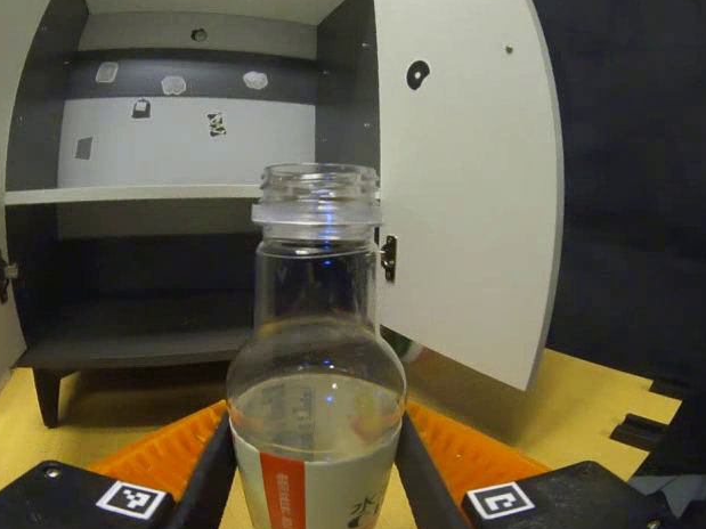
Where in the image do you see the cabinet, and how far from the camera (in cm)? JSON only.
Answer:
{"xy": [193, 209], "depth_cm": 54.8}

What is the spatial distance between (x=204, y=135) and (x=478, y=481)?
64.5 centimetres

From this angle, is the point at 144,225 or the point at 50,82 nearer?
the point at 50,82

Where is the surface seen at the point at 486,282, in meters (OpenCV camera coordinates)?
(0.120, 0.019, 0.311)

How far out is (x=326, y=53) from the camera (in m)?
0.580

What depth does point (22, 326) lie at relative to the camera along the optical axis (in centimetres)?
26.8

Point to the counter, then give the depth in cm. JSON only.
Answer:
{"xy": [569, 403], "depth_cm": 41.7}

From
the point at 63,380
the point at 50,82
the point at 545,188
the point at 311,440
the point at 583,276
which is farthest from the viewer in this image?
the point at 583,276

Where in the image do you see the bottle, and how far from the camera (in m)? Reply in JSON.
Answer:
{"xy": [316, 368], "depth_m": 0.101}

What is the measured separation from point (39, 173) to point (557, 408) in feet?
2.652

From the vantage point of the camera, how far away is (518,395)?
457 mm

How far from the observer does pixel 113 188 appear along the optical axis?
0.294m

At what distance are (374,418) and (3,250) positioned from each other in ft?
1.237

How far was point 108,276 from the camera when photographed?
50.6cm

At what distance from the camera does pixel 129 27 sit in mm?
440

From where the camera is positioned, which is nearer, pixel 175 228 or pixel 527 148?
pixel 527 148

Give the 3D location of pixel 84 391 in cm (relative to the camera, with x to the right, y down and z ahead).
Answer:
(-37.9, 21.8, 39.3)

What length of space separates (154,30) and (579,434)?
38.72 inches

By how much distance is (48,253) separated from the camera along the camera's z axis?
1.292ft

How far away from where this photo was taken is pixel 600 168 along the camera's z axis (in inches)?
34.95
